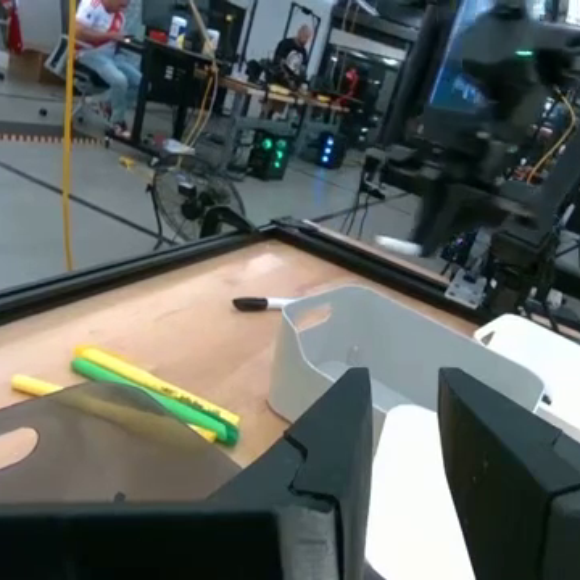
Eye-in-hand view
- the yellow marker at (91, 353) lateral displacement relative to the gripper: 8.0 inches to the left
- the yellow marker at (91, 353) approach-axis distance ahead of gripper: 9.8 inches
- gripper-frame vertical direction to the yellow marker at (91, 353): down
